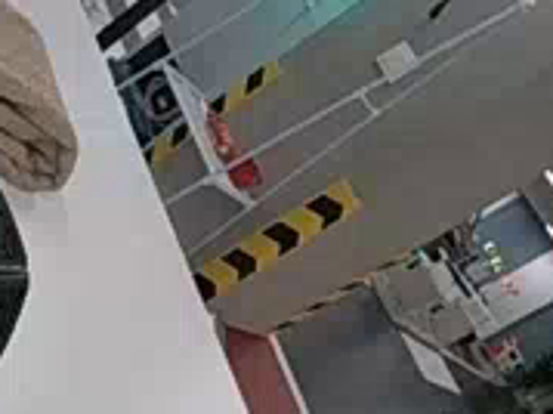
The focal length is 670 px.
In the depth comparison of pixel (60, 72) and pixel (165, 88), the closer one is pixel (60, 72).
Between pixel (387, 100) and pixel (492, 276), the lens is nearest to pixel (387, 100).
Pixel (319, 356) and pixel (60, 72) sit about 3.5 m from each other.
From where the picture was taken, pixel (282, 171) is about 2.5 m away.
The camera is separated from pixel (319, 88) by 2.6 m.
